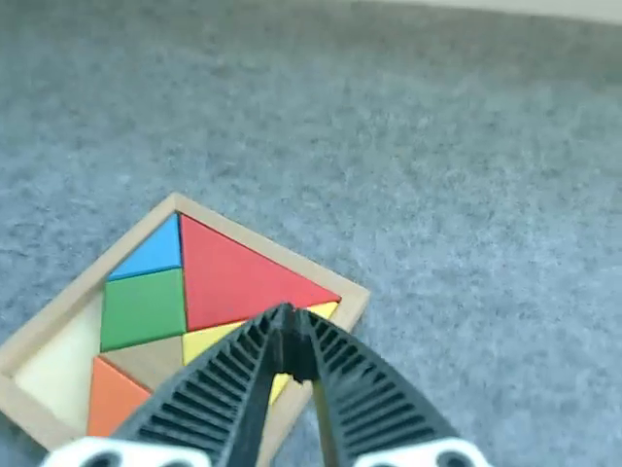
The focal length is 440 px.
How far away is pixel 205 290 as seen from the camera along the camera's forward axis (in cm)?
19.9

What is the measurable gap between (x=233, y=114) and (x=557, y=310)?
22.2 cm

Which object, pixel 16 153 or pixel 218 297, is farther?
pixel 16 153

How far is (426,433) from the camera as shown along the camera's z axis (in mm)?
80

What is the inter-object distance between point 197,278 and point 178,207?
0.158ft

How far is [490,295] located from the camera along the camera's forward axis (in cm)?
21.2

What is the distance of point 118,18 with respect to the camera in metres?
0.367

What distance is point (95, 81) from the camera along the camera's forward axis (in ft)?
1.026

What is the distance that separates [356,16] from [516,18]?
0.453ft

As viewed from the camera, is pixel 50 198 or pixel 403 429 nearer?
pixel 403 429

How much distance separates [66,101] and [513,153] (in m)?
0.295

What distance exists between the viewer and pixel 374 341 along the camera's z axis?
0.644 feet

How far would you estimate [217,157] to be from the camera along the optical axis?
10.50 inches

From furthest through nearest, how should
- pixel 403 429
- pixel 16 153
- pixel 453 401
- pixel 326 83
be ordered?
pixel 326 83 > pixel 16 153 > pixel 453 401 > pixel 403 429

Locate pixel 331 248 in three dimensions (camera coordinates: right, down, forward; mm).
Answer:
(5, 8, 226)

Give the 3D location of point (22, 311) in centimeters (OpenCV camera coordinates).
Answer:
(-13.9, 3.6, 20.3)

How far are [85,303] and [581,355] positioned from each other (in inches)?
8.80

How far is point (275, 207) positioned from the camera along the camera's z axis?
243mm

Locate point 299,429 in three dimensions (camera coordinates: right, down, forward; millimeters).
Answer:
(-9, 77, 174)

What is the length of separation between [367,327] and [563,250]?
0.372ft

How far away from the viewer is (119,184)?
0.826ft

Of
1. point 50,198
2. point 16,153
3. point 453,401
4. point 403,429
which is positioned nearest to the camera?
point 403,429

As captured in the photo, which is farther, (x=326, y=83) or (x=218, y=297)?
(x=326, y=83)
